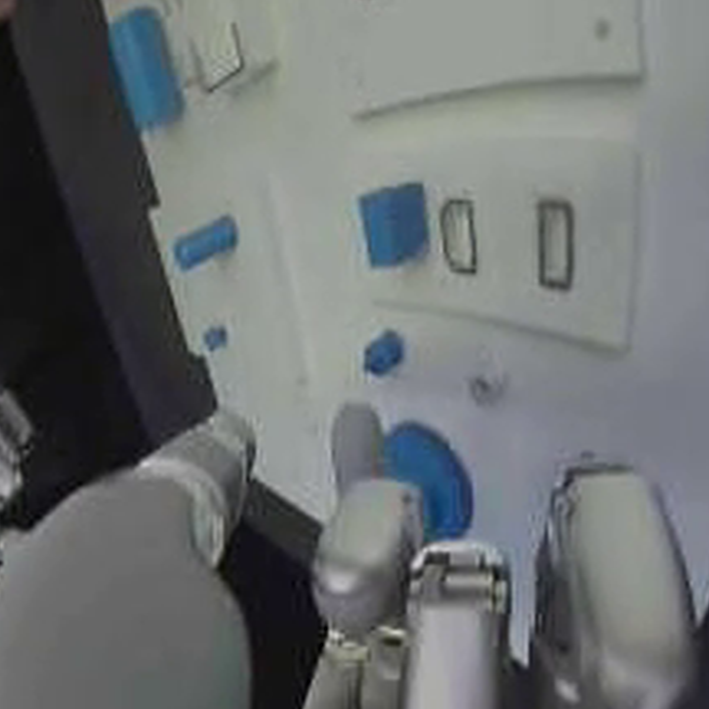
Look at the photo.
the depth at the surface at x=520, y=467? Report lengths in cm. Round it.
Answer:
19cm
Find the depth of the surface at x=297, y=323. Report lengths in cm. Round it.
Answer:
26cm
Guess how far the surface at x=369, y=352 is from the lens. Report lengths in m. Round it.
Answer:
0.21m
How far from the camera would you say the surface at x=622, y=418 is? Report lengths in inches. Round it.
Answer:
6in
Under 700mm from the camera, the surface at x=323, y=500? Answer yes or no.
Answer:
yes
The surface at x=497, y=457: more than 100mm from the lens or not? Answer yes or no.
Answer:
yes
